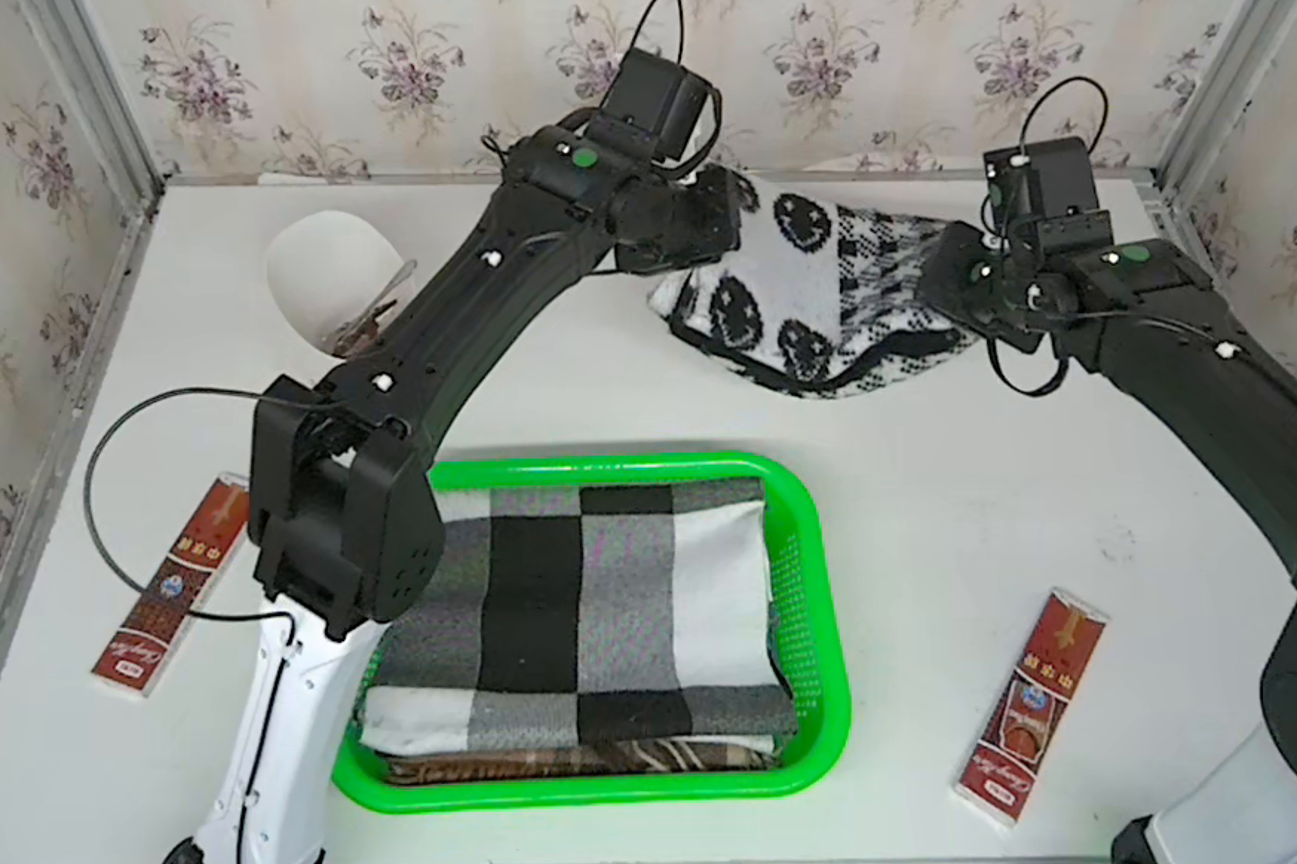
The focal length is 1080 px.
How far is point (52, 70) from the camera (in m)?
1.10
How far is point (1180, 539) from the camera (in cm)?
96.0
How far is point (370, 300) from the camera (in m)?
0.99
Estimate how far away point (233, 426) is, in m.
0.56
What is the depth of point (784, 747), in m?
0.79
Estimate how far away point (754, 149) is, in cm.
124.9
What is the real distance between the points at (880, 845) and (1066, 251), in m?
0.47
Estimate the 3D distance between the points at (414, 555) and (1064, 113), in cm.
96.5
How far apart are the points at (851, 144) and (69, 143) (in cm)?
84.6
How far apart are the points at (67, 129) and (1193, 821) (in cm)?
113.0
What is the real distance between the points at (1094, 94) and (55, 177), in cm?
110.7
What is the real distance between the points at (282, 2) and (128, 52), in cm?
18.4
